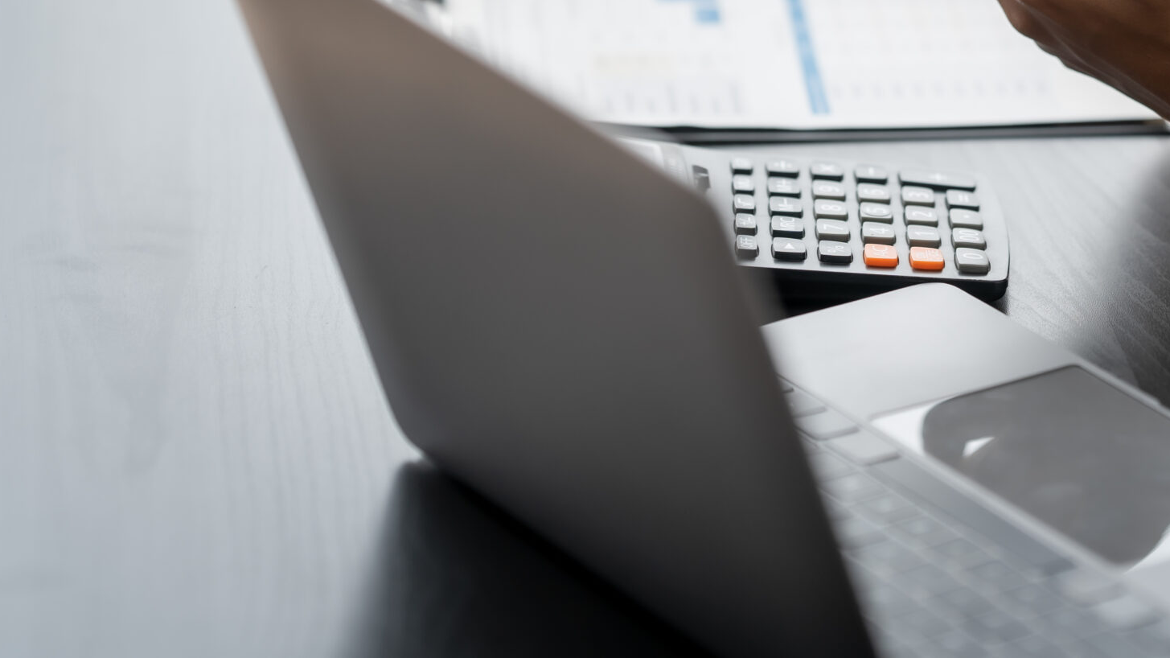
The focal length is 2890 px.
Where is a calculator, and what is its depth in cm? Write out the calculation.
Pixel: (855, 222)
Endpoints: (695, 181), (1007, 251)
Apparent span = √((1007 − 695)² + (251 − 181)²) = 320 px
True span ≈ 10.2 cm
Distance from the camera = focal length × true span ÷ apparent span = 2890 × 10.2 ÷ 320 = 92.1 cm
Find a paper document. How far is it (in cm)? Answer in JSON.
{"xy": [761, 29], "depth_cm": 108.9}
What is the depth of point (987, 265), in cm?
90.8
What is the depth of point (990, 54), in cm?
108.3
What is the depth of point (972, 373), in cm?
84.0
